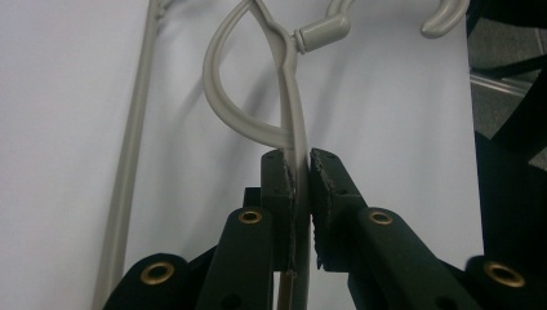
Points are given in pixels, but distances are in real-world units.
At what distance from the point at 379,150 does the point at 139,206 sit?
167 millimetres

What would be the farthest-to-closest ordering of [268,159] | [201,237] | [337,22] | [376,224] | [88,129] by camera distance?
[88,129], [201,237], [337,22], [268,159], [376,224]

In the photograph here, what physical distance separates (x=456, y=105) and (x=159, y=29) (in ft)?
0.877

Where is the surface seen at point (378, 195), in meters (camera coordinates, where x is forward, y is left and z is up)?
(0.186, -0.070, -0.027)

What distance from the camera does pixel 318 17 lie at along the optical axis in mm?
276

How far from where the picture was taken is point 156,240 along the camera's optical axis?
16.2cm

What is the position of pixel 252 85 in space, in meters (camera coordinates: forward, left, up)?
(0.226, 0.017, 0.056)

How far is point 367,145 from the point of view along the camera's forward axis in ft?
0.676

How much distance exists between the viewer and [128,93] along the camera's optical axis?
21.3 cm

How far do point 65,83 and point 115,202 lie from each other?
0.113 metres

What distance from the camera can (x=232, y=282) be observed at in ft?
0.169

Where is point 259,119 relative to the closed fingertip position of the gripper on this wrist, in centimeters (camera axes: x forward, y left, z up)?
(9.7, 2.0, 3.4)

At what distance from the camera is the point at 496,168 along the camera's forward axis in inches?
11.87

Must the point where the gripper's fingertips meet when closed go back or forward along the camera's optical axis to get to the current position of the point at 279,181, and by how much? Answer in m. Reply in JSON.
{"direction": "back", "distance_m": 0.032}

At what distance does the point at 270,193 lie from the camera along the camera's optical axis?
0.251 ft

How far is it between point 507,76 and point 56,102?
1599 mm

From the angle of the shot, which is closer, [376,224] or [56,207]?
[376,224]

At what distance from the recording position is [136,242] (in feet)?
0.526

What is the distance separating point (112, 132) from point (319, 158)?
0.538ft

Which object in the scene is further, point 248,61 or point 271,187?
point 248,61

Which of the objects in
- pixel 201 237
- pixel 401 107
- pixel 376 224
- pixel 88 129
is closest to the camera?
pixel 376 224

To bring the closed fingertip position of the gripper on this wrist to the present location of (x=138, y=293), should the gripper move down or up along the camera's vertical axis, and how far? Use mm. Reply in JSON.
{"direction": "down", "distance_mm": 18}

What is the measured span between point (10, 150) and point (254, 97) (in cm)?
16.7

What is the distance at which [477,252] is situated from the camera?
0.175 meters

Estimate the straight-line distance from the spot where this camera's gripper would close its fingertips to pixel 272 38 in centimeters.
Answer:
8.2

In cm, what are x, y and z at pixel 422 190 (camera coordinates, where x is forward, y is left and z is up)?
(19.1, -10.2, -2.4)

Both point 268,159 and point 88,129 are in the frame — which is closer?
point 268,159
